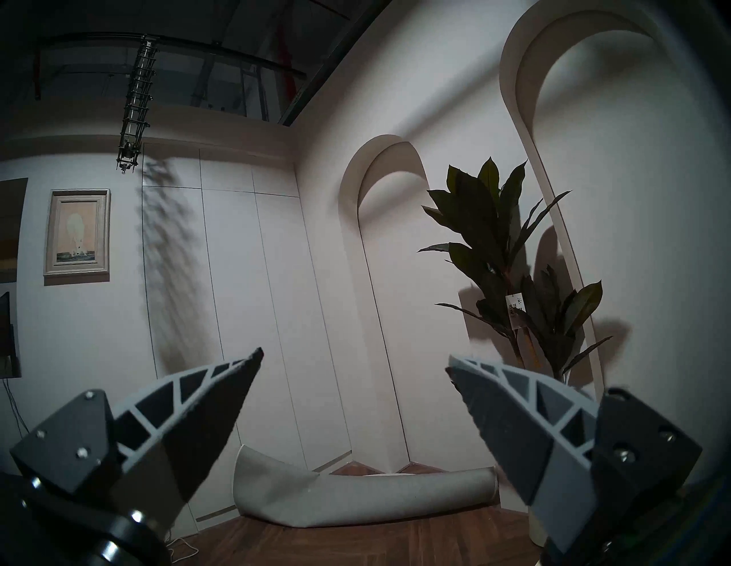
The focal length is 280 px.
From the potted plant at [510, 252] to the surface at [458, 548] it is 1.25 metres.
The distance from the camera to the potted plant at [510, 252] comes out to 1.00 metres.
Between the surface at [558, 294] and the surface at [178, 107], the more distant from the lens is the surface at [178, 107].
